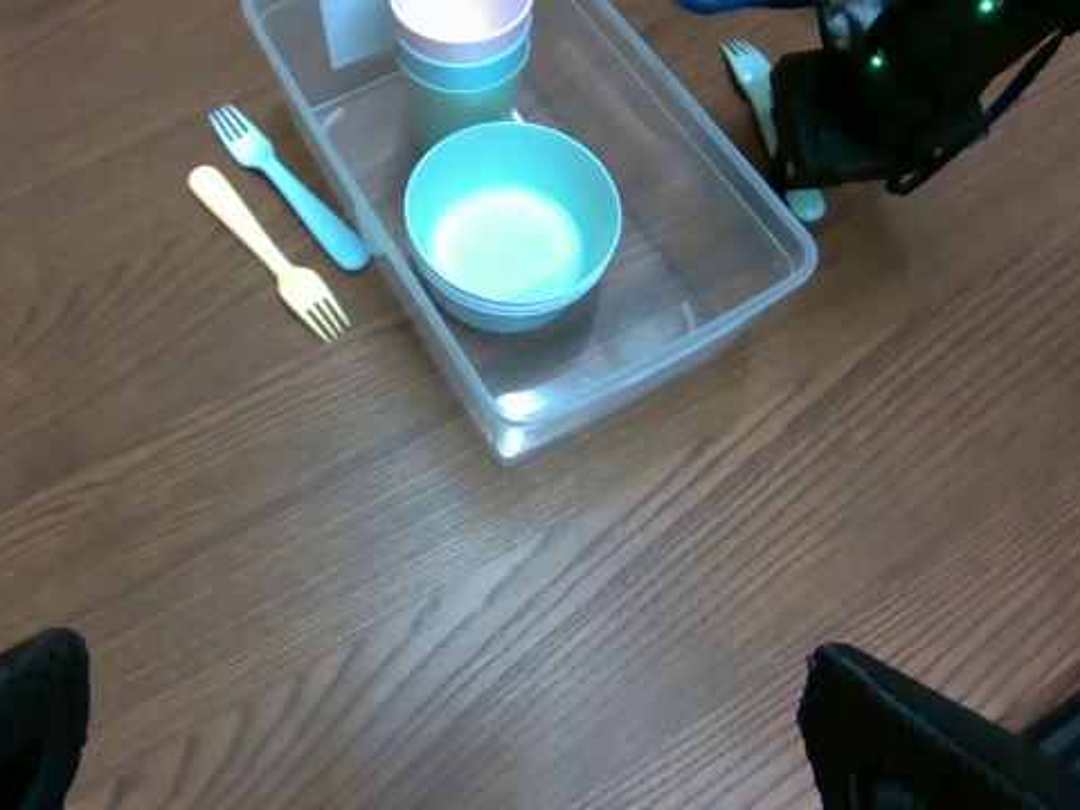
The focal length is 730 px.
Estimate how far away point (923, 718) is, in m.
0.072
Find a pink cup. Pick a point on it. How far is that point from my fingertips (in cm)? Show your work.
Where the fingertips would meet: pixel (440, 665), depth ≈ 9.5 cm
Pink cup: pixel (462, 32), depth ≈ 37.8 cm
Ahead = object depth - fingertip depth = 37.8 - 9.5 = 28.3 cm
Right of the fingertips ≈ 0.9 cm
Down from the fingertips ≈ -22.8 cm
Distance = √(ahead² + right² + down²) = √(28.3² + 0.9² + (-22.8)²) = 36.4 cm
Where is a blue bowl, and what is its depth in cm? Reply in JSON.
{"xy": [514, 199], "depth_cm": 45.6}
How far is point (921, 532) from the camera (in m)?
0.401
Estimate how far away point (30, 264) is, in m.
0.473
